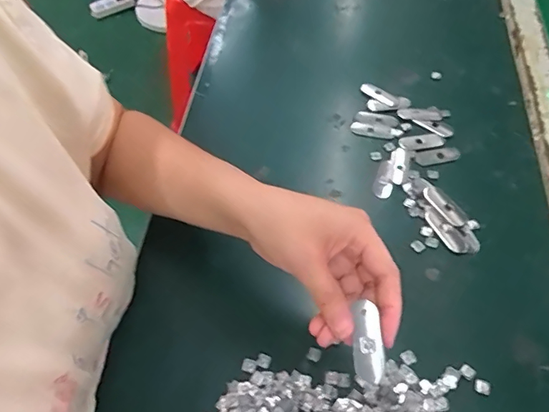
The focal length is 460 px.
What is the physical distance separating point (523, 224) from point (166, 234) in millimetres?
358

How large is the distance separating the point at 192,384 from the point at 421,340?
0.663 feet

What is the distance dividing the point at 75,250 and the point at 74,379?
7.9 cm

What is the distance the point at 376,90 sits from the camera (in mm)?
553

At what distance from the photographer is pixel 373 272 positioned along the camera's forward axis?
29.5 centimetres

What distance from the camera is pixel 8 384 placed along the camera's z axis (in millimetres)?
240

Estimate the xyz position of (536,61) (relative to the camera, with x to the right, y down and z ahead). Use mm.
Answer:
(331, -183, 570)

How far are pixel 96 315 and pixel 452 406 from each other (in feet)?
0.901

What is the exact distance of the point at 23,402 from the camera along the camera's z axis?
0.246 meters

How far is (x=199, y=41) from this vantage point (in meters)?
1.179

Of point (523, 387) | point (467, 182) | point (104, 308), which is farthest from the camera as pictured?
point (467, 182)

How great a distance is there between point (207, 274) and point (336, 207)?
217 millimetres

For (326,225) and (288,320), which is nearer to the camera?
(326,225)

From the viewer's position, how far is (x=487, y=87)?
55.2 centimetres

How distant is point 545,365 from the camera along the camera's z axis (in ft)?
1.227

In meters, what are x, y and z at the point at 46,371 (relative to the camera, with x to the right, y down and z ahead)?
(-0.130, 0.094, 0.263)

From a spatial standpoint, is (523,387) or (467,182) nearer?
(523,387)

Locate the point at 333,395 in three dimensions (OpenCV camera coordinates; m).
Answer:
(0.046, 0.150, 0.362)

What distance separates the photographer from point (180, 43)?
46.56 inches

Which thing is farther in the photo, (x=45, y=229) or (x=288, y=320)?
(x=288, y=320)

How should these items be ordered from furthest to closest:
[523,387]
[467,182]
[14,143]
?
[467,182], [523,387], [14,143]

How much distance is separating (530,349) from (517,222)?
125 millimetres

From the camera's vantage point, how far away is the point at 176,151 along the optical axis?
0.383 meters
